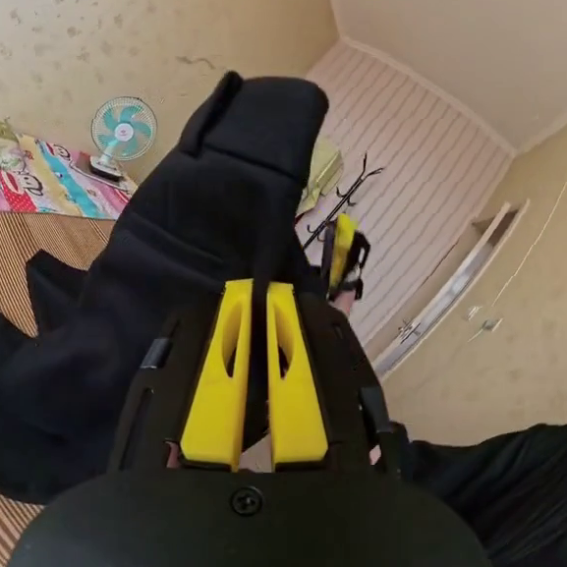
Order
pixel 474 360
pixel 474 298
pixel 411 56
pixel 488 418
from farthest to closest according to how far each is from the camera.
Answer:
1. pixel 411 56
2. pixel 474 298
3. pixel 474 360
4. pixel 488 418

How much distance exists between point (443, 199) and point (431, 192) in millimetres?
136

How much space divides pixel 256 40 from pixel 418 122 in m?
1.713

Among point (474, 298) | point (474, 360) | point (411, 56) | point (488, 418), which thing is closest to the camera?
point (488, 418)

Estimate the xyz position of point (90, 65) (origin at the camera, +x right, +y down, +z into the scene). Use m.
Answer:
(-1.074, -1.271, 1.037)

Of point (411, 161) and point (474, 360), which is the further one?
point (411, 161)

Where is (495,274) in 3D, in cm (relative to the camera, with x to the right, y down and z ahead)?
(134.4, -5.7, 146.8)

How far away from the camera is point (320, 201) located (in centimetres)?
253.4

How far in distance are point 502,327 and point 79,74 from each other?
2629mm

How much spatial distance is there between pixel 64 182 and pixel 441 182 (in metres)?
2.928

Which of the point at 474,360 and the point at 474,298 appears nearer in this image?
the point at 474,360

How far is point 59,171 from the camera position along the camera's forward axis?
3.407 ft

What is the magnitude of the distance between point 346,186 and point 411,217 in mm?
674

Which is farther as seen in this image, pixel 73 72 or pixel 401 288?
pixel 401 288

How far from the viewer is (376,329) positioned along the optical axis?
2476mm

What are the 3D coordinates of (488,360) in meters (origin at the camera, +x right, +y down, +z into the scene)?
(0.959, 0.348, 1.064)

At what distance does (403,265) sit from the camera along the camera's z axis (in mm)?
2425

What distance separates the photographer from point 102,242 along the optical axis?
0.903 meters

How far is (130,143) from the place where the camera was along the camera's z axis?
4.469 ft

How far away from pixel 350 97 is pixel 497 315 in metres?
2.456

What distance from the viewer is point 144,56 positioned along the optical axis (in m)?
1.262

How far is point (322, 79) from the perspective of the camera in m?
2.502

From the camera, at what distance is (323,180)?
235.3 cm
